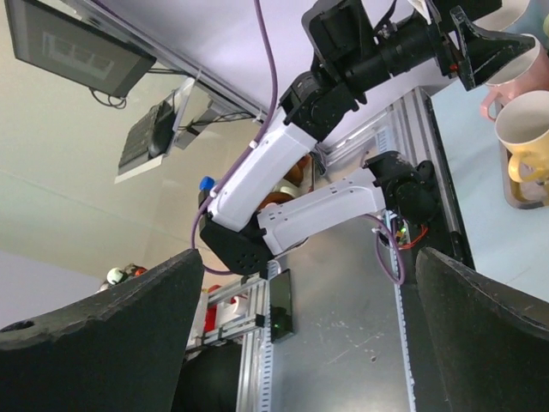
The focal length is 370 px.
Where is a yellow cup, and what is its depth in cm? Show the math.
Position in the image: (533, 124)
Edge pixels: (522, 94), (548, 172)
Span in the image = sqrt((548 - 522)^2 + (172 - 94)^2) = 82 px
Physical span ≈ 11.4 cm
Distance = focal length * physical span / span in the image = 370 * 11.4 / 82 = 51.4 cm
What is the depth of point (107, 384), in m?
0.079
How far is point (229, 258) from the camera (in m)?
0.548
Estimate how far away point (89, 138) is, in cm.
111.8
